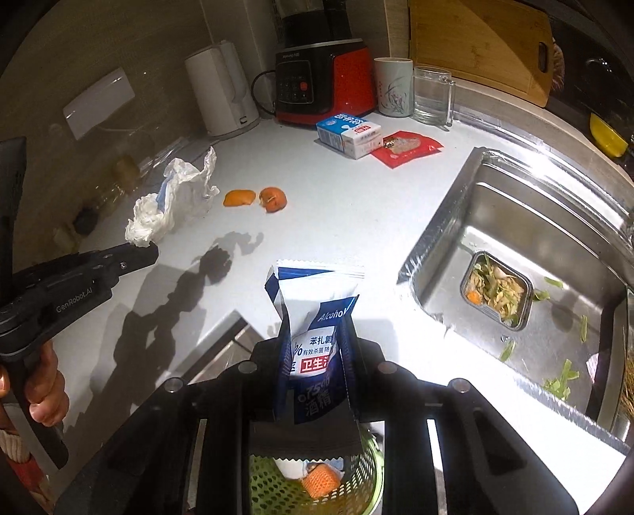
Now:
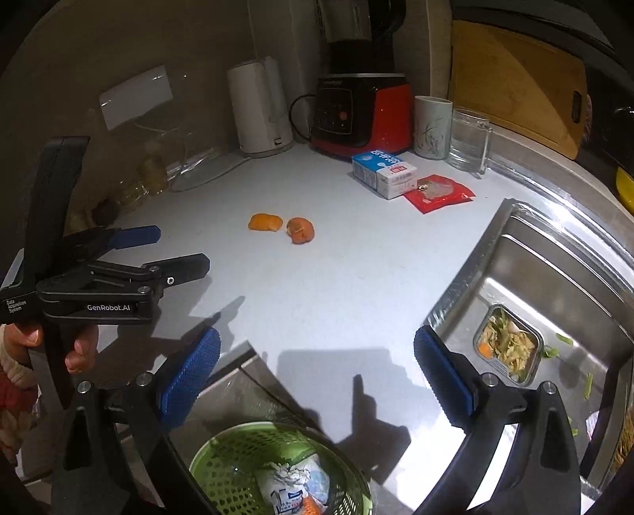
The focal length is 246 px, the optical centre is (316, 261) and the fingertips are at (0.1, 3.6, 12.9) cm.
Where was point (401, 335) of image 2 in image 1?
[383, 283]
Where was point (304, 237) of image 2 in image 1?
[277, 204]
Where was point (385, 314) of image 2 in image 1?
[364, 266]
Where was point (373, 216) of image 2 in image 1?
[342, 177]
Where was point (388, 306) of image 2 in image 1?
[366, 258]
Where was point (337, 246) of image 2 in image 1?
[310, 209]
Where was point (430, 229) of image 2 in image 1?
[401, 182]
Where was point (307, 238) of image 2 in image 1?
[280, 205]
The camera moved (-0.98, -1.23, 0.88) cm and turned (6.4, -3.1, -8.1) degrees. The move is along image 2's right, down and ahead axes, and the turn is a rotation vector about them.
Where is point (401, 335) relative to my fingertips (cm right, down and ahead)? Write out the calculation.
In image 1: (383, 283)
Lens distortion: too large to triangulate
Depth ≈ 20.7 cm
Right of the camera ≈ 7.8 cm
Down from the camera ≈ 6.8 cm
From the fingertips = (right, down, depth) − fingertips = (7.8, 6.8, 20.7) − (0.1, 3.6, 12.9) = (7.7, 3.2, 7.8) cm
If I closed now, would that point be between the fingertips? no
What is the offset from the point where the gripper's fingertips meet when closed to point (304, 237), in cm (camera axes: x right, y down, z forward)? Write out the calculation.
In image 1: (277, 204)
Lens distortion: small
Without the rotation = (277, 204) rotated by (-6.4, 3.1, 8.1) degrees = (297, 229)
Shift in y = 229 − 237 = -8 px, too small to triangulate
Depth ≈ 30.3 cm
Right of the camera = (x − centre x) × depth ÷ focal length = (304 − 316) × 30.3 ÷ 246 = -1.5 cm
Down from the camera = (y − centre y) × depth ÷ focal length = (237 − 261) × 30.3 ÷ 246 = -3.0 cm
From the fingertips = (right, down, depth) − fingertips = (-1.5, -3.0, 30.3) − (0.1, 3.6, 12.9) = (-1.6, -6.6, 17.4) cm
If I closed now, would that point be between the fingertips? no
